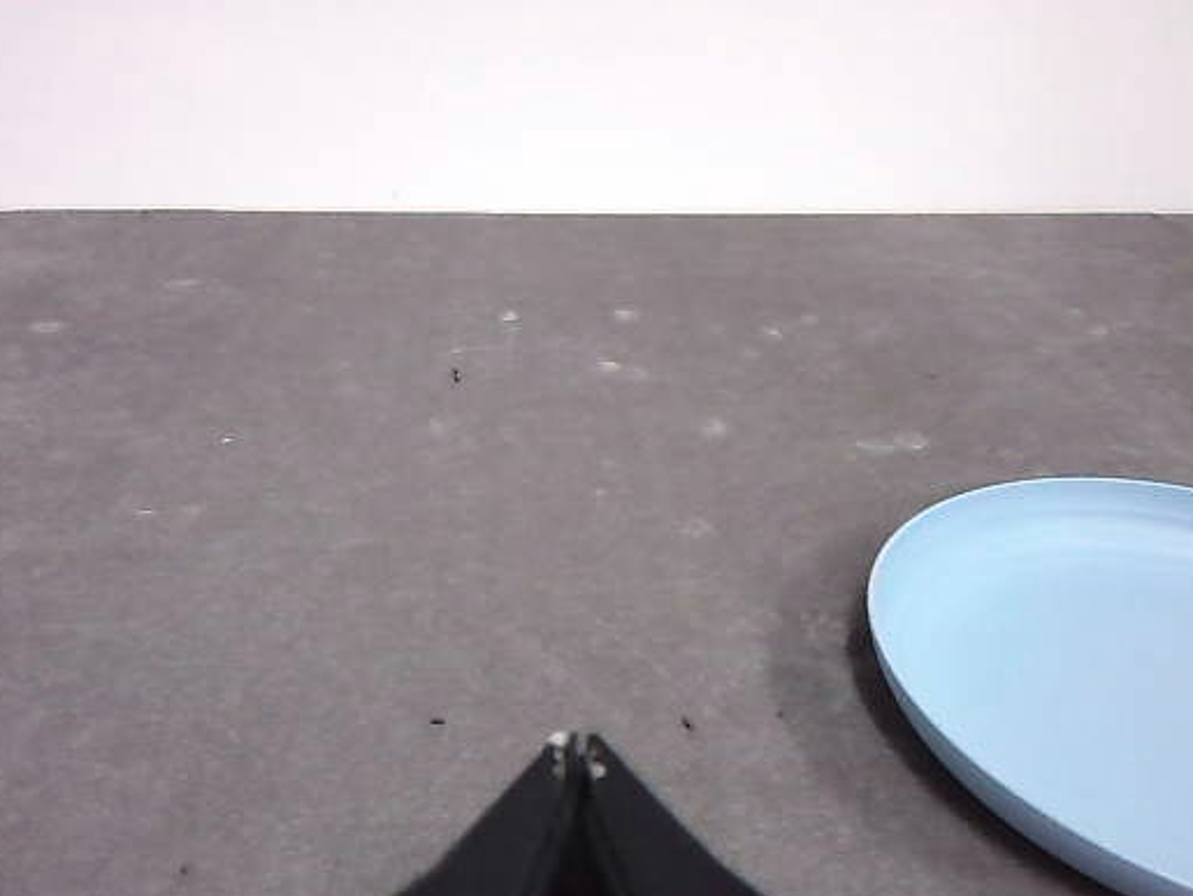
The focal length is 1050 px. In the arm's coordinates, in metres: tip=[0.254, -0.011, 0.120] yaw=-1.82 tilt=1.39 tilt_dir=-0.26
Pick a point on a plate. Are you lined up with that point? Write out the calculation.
Plate: at (1087, 639)
Spot straight below the gripper: below the image
Gap right in the image ≈ 0.169 m
Gap up in the image ≈ 0.180 m
Image right, in the arm's axes = (cos(yaw), sin(yaw)) = (cos(-1.82), sin(-1.82)) = (-0.247, -0.969)
Image up, in the arm's axes = (-sin(yaw), cos(yaw)) = (0.969, -0.247)
Move = gap right × image right + gap up × image up = 0.169 × (-0.247, -0.969) + 0.180 × (0.969, -0.247) = (0.133, -0.208) m
New position = tip + move = (0.254, -0.011) + (0.133, -0.208) = (0.387, -0.219) m
Length of the move = √(0.133² + (-0.208)²) = 0.247 m
Lined up (within 0.02 m)? 0.247 ≥ 0.02, so no
